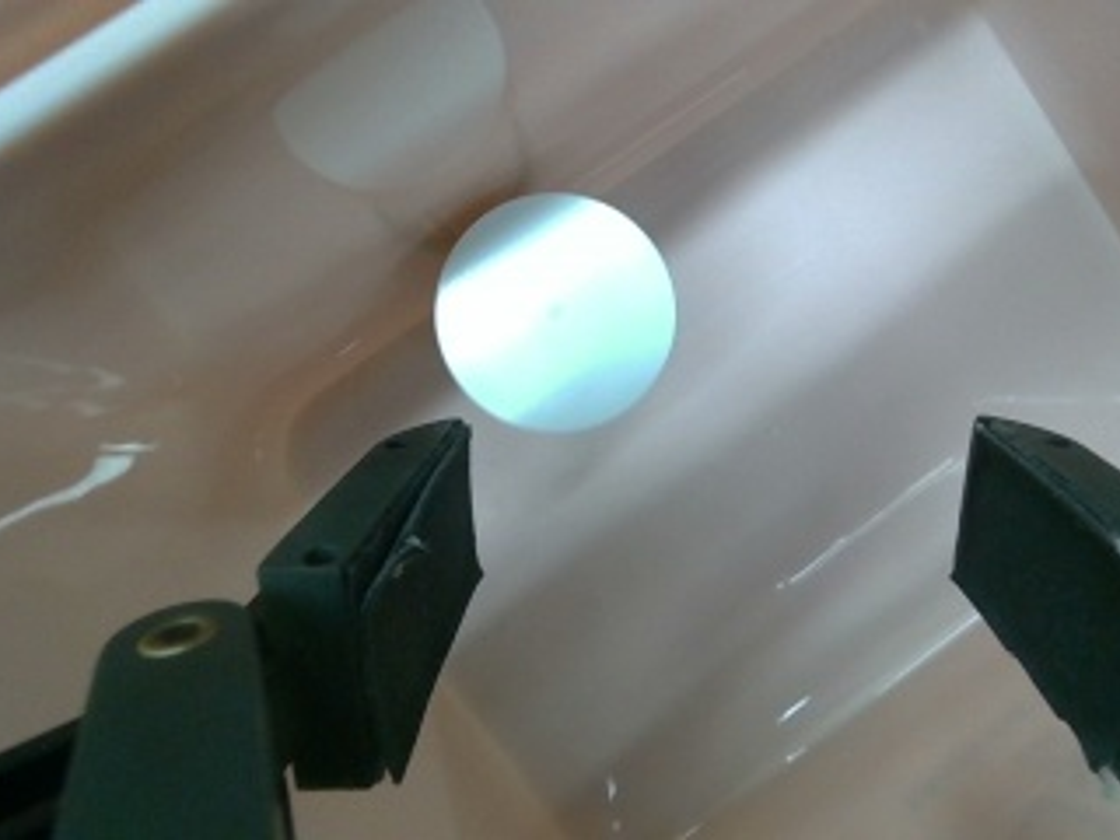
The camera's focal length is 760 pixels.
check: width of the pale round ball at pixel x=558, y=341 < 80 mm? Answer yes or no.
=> yes
